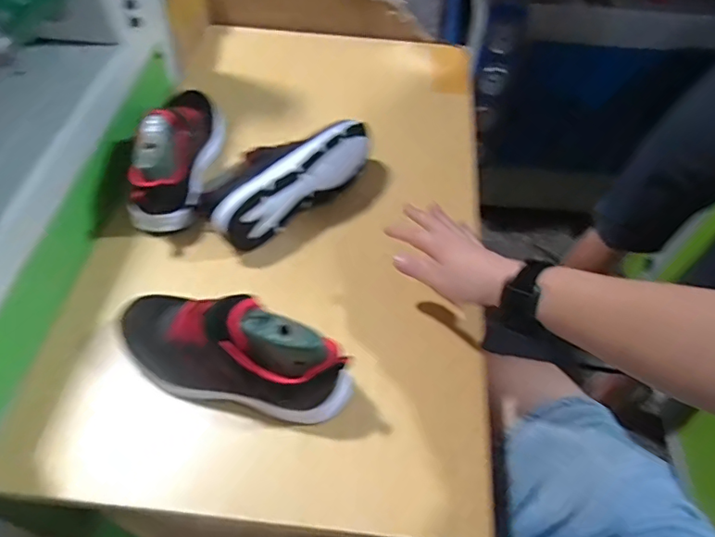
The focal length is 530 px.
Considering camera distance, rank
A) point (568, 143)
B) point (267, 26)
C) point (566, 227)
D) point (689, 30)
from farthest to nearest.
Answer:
point (566, 227) → point (568, 143) → point (689, 30) → point (267, 26)

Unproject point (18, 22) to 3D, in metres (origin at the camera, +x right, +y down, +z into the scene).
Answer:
(-0.350, -0.254, 0.544)

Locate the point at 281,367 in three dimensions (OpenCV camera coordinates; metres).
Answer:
(-0.070, 0.090, 0.481)

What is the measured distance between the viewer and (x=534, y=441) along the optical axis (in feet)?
1.827

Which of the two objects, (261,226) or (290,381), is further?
(261,226)

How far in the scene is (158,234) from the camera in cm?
65.6

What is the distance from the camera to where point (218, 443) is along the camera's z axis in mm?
511

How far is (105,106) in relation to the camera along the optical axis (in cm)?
68.2

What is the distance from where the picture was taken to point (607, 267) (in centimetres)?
145.9

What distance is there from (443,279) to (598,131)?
1121 mm

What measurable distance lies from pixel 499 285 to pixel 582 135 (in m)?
1.132

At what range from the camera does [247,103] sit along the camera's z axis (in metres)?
0.811

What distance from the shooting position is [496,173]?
5.181ft

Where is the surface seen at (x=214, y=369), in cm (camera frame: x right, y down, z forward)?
(-13.2, 9.4, 48.8)

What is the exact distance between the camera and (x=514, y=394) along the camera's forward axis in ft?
1.961

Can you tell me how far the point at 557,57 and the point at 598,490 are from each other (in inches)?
44.15

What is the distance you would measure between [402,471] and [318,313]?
19.5 centimetres

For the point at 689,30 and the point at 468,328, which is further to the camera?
the point at 689,30

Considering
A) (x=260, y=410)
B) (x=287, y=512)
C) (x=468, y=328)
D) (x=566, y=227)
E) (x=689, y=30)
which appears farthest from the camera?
(x=566, y=227)

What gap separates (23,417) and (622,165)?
1.515 m

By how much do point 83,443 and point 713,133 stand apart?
0.866 metres

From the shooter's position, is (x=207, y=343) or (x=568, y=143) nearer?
(x=207, y=343)

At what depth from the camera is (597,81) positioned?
53.54 inches
